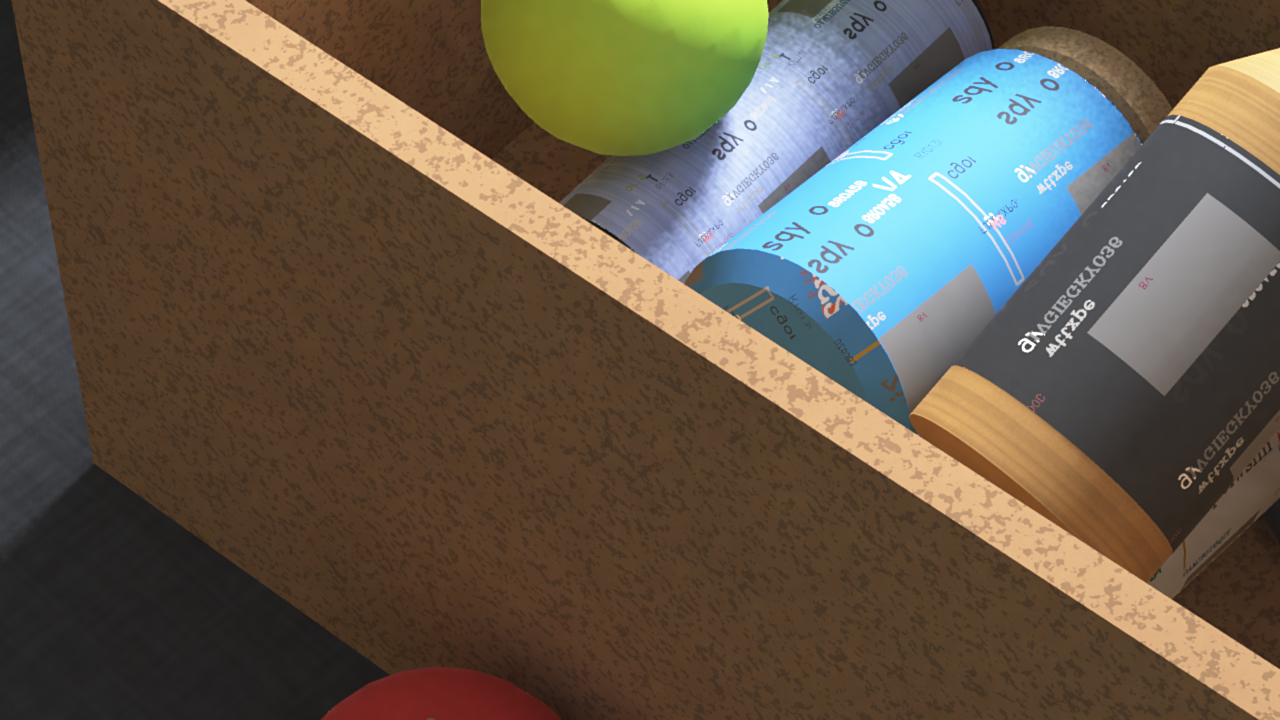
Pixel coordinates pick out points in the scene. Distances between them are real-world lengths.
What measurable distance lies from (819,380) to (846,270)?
0.11 meters

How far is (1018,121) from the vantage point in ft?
3.87

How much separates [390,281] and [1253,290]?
19.7 cm

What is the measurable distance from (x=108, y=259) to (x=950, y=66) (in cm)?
22.7

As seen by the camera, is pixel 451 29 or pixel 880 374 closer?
pixel 880 374

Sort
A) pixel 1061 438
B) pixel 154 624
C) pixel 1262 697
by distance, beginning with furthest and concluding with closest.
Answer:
pixel 154 624 → pixel 1061 438 → pixel 1262 697

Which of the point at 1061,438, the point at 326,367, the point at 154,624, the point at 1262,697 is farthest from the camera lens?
the point at 154,624

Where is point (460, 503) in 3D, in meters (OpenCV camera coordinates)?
(-0.043, 0.034, 1.158)

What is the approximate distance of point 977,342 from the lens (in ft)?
3.66

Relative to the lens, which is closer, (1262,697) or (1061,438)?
(1262,697)

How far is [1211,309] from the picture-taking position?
109.1 cm

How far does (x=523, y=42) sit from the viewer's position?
1.19m

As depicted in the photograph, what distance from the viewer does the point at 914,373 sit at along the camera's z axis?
1.14 metres

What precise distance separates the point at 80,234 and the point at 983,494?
29.8 cm

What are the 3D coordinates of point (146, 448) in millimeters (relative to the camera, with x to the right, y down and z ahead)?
(-130, 23, 1264)

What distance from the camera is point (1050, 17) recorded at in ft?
4.29

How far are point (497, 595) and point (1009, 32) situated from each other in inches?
9.88

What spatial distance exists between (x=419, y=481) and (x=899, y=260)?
0.13 metres

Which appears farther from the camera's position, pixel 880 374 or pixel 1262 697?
pixel 880 374

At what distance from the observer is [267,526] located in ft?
4.08

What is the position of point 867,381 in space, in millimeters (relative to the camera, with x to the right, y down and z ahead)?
(53, 5, 1132)

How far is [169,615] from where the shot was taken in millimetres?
1263

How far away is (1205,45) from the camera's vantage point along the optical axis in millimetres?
1269
